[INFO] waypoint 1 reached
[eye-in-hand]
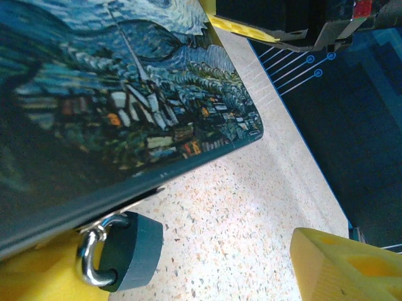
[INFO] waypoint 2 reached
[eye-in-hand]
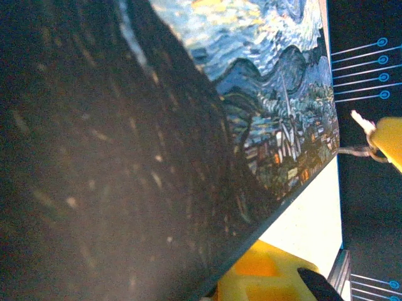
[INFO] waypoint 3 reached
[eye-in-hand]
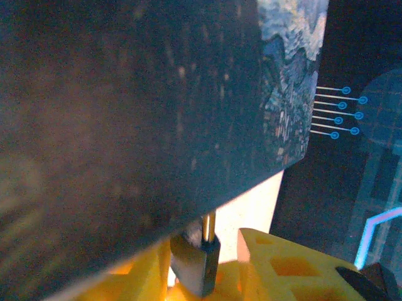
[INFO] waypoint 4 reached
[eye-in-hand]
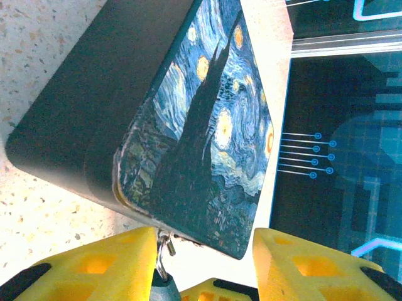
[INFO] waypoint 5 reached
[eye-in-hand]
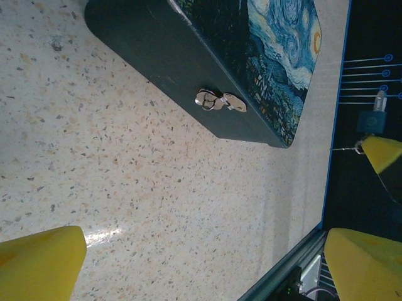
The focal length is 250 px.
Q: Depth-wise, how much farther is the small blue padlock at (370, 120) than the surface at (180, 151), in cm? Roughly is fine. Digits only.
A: 41
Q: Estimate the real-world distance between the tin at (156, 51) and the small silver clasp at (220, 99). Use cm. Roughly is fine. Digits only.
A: 5
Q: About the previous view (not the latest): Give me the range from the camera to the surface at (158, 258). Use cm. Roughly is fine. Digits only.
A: 14
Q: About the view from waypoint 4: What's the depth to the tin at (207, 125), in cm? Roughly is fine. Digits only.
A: 12
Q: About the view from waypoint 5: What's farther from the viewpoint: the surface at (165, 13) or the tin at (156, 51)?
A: tin at (156, 51)
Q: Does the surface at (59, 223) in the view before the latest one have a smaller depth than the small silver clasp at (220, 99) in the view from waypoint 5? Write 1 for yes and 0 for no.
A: 1
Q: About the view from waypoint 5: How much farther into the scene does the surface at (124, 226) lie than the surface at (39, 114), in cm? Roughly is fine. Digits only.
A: 5
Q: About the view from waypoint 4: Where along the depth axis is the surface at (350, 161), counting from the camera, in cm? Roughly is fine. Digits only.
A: 63
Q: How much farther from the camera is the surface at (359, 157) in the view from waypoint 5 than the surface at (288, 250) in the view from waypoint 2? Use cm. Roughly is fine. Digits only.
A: 36
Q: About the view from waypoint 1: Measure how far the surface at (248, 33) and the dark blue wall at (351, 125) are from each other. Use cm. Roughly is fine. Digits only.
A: 52
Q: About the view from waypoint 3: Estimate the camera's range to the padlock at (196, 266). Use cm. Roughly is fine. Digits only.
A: 9
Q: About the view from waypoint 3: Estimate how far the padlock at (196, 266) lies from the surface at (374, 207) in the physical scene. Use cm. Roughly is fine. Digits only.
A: 62
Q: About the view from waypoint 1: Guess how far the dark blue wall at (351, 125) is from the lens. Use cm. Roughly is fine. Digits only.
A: 54
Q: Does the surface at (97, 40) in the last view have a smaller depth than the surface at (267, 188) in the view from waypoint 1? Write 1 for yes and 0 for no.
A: 1
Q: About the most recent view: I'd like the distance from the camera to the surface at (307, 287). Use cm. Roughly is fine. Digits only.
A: 63
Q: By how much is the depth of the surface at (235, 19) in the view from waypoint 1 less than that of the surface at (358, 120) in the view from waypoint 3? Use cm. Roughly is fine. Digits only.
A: 45
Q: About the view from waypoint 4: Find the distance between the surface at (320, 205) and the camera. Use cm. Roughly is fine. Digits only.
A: 65
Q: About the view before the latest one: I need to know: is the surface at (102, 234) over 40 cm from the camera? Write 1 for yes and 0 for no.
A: 0
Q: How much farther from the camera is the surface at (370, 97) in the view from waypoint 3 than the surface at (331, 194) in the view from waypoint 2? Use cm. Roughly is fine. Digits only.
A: 8
